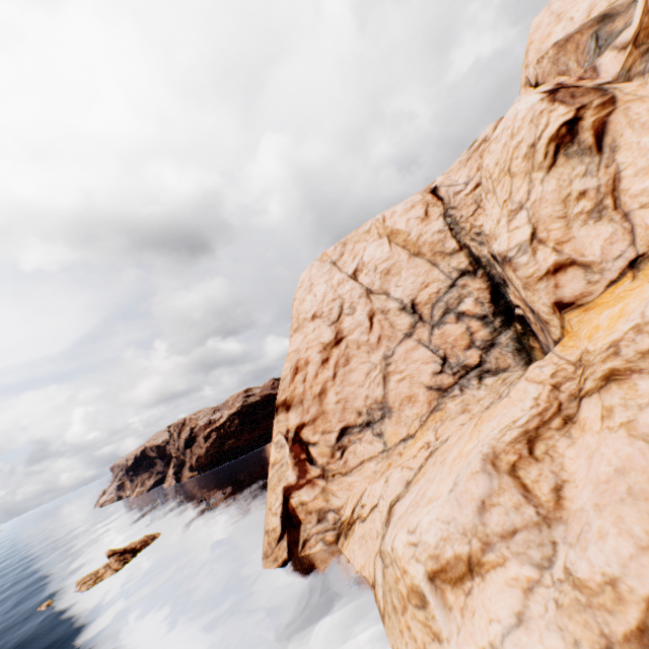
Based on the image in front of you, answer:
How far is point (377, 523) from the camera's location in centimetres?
2100

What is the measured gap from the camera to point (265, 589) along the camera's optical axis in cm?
2308

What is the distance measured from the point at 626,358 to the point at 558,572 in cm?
726

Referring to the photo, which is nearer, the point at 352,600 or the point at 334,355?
the point at 352,600

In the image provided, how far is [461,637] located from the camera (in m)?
10.2

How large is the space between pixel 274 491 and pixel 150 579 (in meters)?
17.3

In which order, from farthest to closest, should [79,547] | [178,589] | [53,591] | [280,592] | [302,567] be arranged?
1. [79,547]
2. [53,591]
3. [178,589]
4. [302,567]
5. [280,592]

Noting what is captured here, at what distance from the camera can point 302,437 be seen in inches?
1407

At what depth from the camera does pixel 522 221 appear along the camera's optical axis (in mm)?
19703

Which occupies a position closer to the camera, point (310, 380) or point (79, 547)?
point (310, 380)

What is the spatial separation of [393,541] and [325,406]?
70.3ft

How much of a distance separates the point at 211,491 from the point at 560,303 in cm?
6347

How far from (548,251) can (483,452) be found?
11682mm

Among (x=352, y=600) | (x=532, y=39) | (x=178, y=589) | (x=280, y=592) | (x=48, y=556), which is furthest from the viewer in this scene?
(x=48, y=556)

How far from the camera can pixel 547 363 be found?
1530 cm

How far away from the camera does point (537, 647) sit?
8.43m

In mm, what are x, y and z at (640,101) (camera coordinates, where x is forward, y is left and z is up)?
(15070, -14670, 10337)

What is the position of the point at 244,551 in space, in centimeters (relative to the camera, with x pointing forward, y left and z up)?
(3042, 746, -2125)

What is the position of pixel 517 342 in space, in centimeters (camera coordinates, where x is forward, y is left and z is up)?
(2722, -1620, -149)

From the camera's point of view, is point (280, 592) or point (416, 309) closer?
point (280, 592)

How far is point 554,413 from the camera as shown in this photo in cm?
1340

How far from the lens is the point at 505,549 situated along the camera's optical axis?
10.6 meters

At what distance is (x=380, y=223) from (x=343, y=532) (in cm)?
3132
